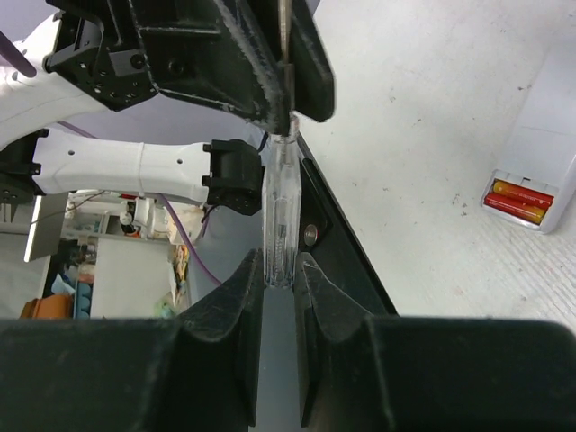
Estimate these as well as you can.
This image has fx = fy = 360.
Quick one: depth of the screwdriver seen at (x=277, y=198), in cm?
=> 12.6 centimeters
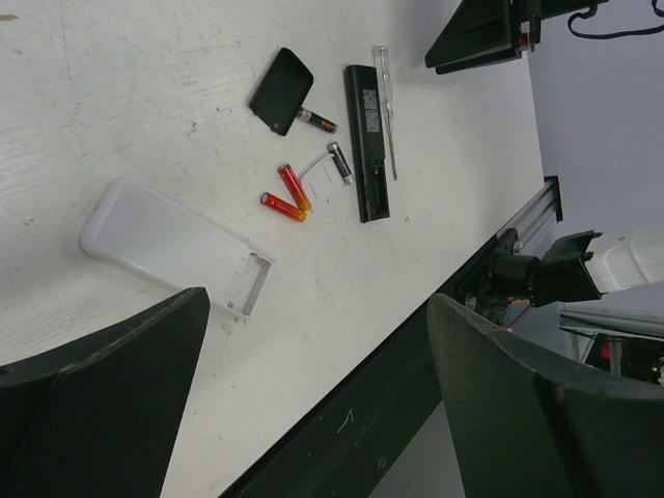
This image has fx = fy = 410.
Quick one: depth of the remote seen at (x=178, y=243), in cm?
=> 27.6 centimeters
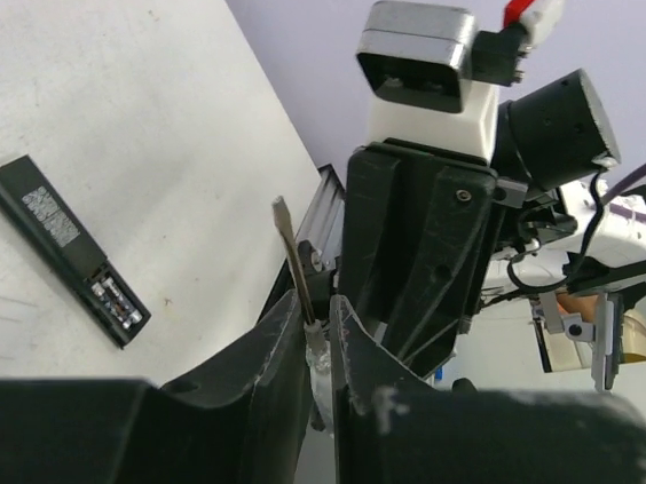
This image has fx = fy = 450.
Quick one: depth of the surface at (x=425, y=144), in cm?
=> 20.6 centimeters
